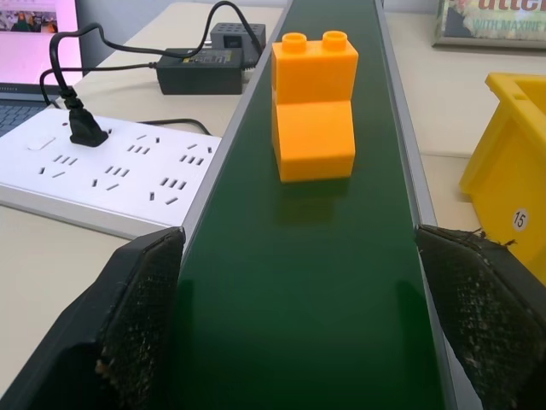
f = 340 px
Input: will need to grip the block, how wide is it
Answer in mm. Format: JSON
Output: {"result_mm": 32}
Input: Tell me how far into the scene the block sits, measured from the camera. Answer in mm. Format: JSON
Output: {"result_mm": 135}
Input: What is the longest measurement of the block, in mm? Format: JSON
Output: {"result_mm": 54}
Input: depth of the conveyor
Answer in mm. Format: JSON
Output: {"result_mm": 106}
